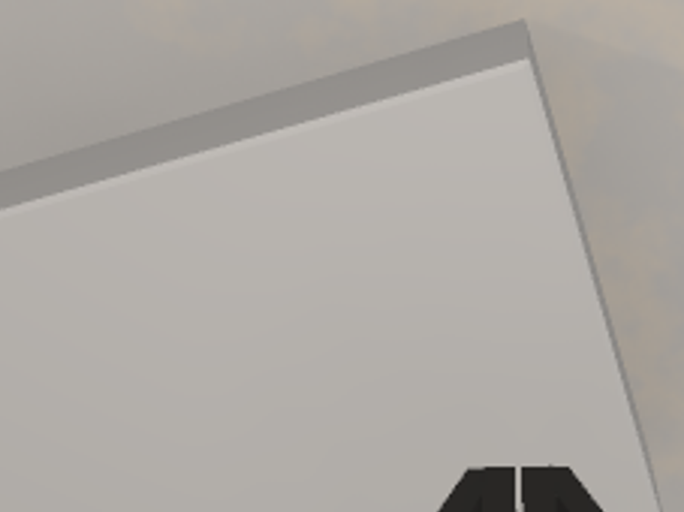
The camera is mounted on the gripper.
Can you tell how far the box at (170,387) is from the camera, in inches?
5.6 in
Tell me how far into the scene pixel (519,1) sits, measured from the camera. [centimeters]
14.1 cm
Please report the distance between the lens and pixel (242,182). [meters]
0.130 m
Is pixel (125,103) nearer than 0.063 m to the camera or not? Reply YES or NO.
NO
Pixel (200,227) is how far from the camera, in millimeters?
133 mm
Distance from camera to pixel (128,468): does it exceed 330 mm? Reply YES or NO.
NO
